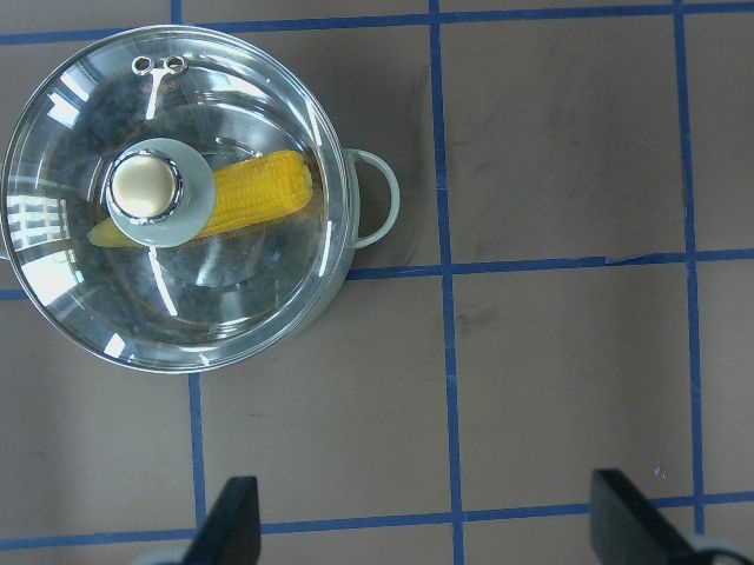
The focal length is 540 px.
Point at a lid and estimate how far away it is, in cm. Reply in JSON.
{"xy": [260, 296], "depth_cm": 45.3}
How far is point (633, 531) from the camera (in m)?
0.121
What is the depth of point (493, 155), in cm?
51.5
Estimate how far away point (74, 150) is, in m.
0.406
